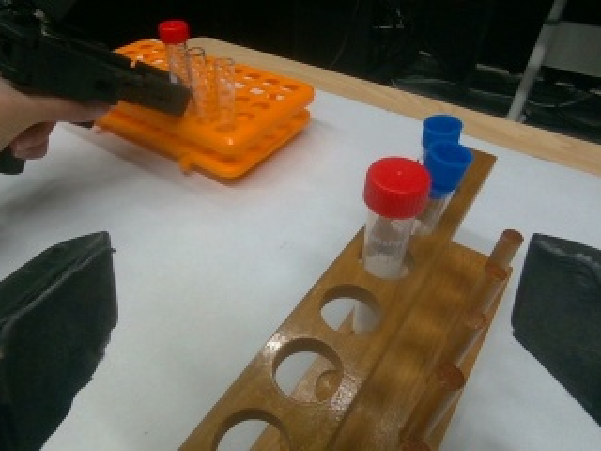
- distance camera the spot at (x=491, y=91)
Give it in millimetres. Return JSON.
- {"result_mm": 1900}
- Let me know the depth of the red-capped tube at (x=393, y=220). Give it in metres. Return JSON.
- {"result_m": 0.14}
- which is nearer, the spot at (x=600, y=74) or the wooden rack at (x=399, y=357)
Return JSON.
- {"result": "wooden rack at (x=399, y=357)"}
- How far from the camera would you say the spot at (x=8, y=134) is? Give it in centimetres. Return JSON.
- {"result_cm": 25}
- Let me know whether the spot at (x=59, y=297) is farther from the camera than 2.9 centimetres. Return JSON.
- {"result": true}
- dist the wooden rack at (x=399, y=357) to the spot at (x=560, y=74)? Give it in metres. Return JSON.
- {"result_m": 2.08}
